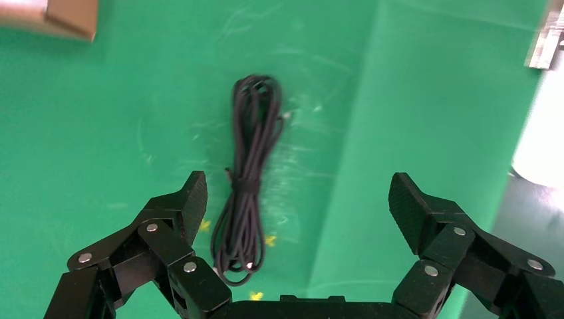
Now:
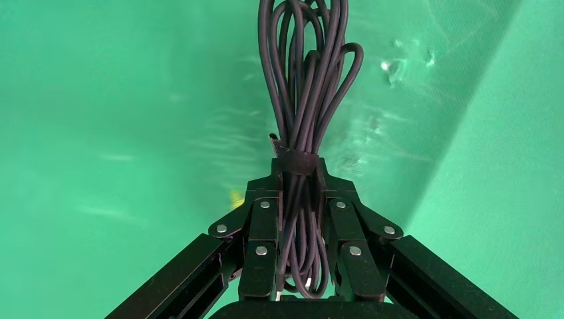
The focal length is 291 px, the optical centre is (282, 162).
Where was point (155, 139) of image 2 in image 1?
[138, 187]
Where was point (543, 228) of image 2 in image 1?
hidden
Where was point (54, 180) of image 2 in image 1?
[69, 227]
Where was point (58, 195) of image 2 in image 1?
[74, 238]
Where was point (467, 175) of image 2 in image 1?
[360, 182]
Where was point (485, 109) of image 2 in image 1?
[361, 134]
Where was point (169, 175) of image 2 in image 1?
hidden
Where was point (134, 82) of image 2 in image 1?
[118, 151]
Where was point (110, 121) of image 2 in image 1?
[105, 179]
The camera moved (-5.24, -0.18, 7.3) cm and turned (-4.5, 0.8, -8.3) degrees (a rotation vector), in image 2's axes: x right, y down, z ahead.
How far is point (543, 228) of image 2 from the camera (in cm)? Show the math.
Match in image 1: hidden, so can't triangulate
Depth ≈ 18.3 cm
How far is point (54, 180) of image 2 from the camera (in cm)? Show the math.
Match in image 1: (69, 227)
Lens distortion: small
Corrected for the turn = (69, 227) rotated by (4.5, -0.8, 8.3) degrees = (59, 172)
Disparity in y = 172 - 180 = -8 px, too small to triangulate
Depth ≈ 18.8 cm
